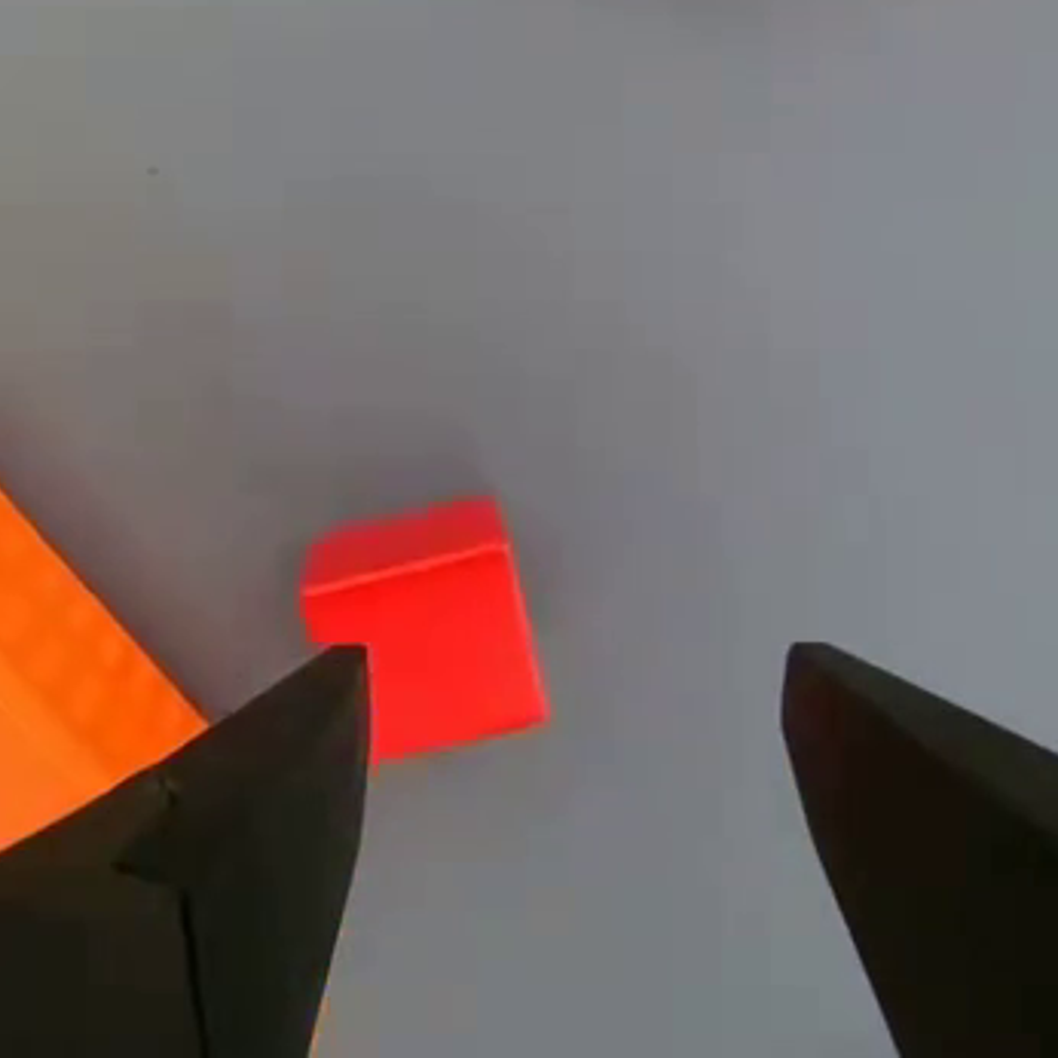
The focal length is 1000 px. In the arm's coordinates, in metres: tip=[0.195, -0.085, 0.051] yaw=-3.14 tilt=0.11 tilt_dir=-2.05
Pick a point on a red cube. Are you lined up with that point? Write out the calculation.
Red cube: pixel (423, 622)
Where the gripper would land: (524, 537)
Offset right in the picture ≈ -0.017 m
Offset up in the picture ≈ -0.004 m
Picture right, in the arm's axes = (cos(yaw), sin(yaw)) = (cos(-3.14), sin(-3.14)) = (-1.000, -0.002)
Picture up, in the arm's axes = (-sin(yaw), cos(yaw)) = (0.002, -1.000)
Move = offset right × picture right + offset up × picture up = -0.017 × (-1.000, -0.002) + (-0.004) × (0.002, -1.000) = (0.017, 0.004) m
Target = tip + move = (0.195, -0.085) + (0.017, 0.004) = (0.212, -0.081) m
Distance to move = √(0.017² + 0.004²) = 0.017 m
Lined up (within 0.02 m)? 0.017 < 0.02, so yes
